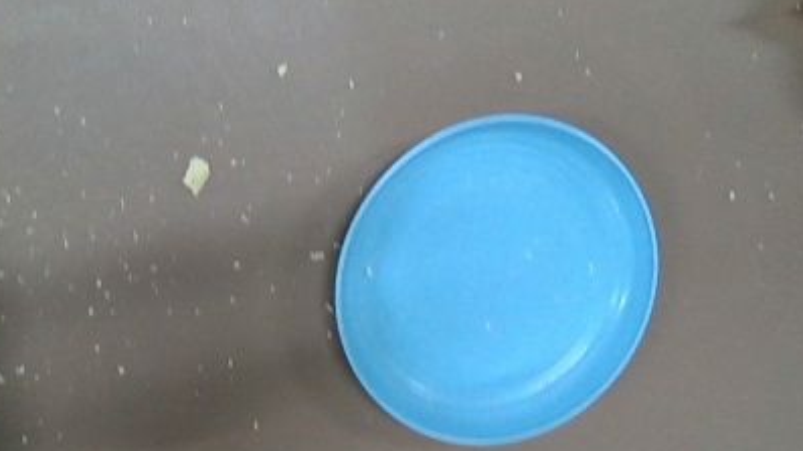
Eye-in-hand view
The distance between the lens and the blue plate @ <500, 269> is 48cm.
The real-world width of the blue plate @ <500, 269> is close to 20cm.
